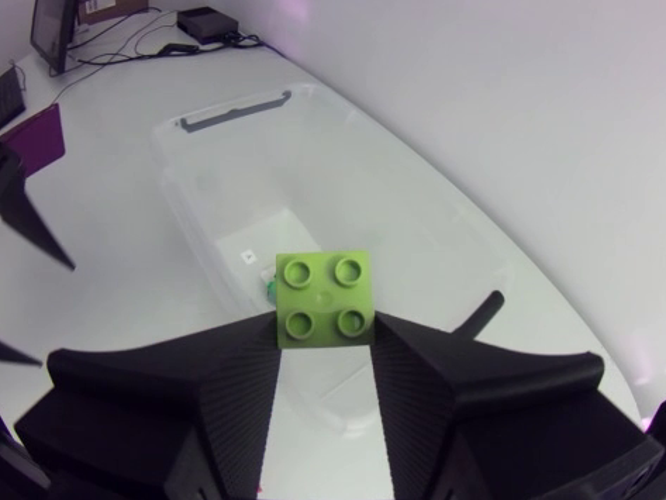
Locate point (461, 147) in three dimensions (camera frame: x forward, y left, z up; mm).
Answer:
(506, -224, 177)

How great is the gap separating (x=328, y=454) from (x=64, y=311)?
0.347 metres

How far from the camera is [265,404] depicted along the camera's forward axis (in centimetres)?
8.2

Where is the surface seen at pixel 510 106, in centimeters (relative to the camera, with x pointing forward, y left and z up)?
(39.7, -27.1, 21.5)

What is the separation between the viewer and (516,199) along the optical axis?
47.1 cm

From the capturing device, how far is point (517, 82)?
36.7 centimetres

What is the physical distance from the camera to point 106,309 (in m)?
0.303

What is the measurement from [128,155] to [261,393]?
1.688 ft

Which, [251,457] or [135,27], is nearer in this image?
[251,457]

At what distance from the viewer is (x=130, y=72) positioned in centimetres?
58.0

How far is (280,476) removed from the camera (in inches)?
10.06

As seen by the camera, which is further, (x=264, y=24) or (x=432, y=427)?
(x=264, y=24)

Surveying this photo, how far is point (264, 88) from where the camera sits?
605 millimetres

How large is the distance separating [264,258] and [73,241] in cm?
27.7

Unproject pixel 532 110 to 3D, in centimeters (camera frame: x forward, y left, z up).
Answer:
(37.2, -29.6, 20.1)

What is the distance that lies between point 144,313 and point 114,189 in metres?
0.213

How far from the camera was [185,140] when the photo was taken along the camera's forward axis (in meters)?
0.259

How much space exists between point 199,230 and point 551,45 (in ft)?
1.562

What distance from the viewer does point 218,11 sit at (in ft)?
2.460

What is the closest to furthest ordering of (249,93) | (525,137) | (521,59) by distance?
(521,59), (525,137), (249,93)

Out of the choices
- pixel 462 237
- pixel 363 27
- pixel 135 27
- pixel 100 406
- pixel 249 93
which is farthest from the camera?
pixel 135 27

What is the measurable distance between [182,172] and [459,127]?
44.0cm

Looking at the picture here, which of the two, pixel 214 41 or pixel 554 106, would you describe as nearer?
pixel 554 106
